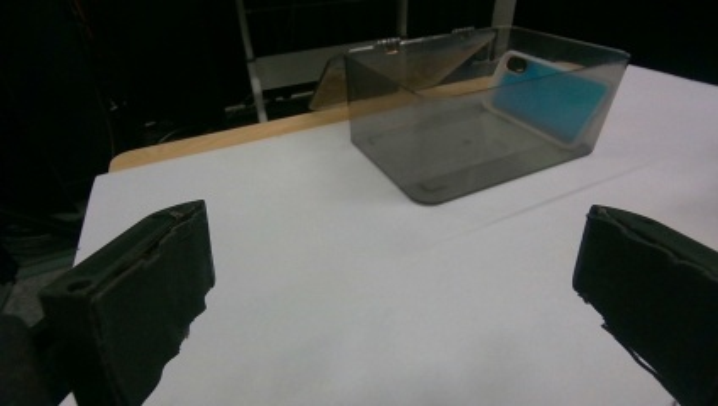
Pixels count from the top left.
Q: After spinning the image half a turn, is the phone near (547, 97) on the left-hand side?
A: yes
Q: To grab the phone, should the gripper move toward the right or left side of the image?
A: right
